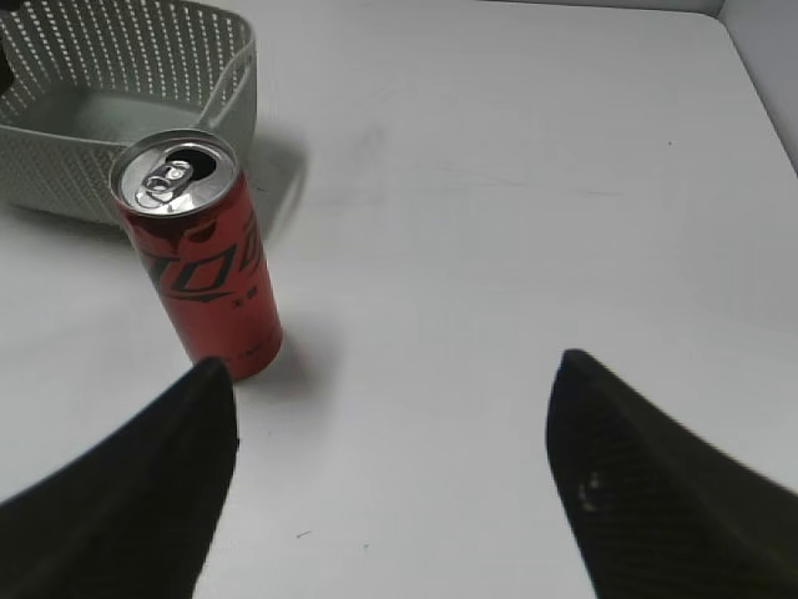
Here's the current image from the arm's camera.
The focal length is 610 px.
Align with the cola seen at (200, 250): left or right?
Left
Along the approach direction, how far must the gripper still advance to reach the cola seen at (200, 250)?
14.7cm
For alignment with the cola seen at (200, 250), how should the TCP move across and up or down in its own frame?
8.1cm to the left, then 2.5cm down
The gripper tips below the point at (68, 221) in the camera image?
Yes
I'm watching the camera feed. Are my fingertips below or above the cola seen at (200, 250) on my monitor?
Below
